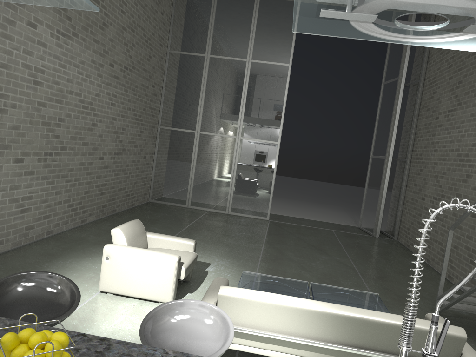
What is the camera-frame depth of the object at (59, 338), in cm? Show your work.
Opposite edges: (52, 334), (69, 343)
Real size across the view ≈ 5.8 cm
Size in the image = √((69 - 52)² + (343 - 334)²) = 19 px
Focal length ≈ 410 px
Distance from the camera = focal length × real size / size in the image = 410 × 5.8 / 19 = 125.2 cm
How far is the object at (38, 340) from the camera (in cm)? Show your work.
Opposite edges: (28, 340), (48, 340)
Real size across the view ≈ 6.0 cm
Size in the image = 48 - 28 = 20 px
Distance from the camera = focal length × real size / size in the image = 410 × 6.0 / 20 = 123.0 cm
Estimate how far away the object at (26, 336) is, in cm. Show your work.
Opposite edges: (18, 332), (35, 332)
Real size across the view ≈ 5.3 cm
Size in the image = 35 - 18 = 17 px
Distance from the camera = focal length × real size / size in the image = 410 × 5.3 / 17 = 127.8 cm
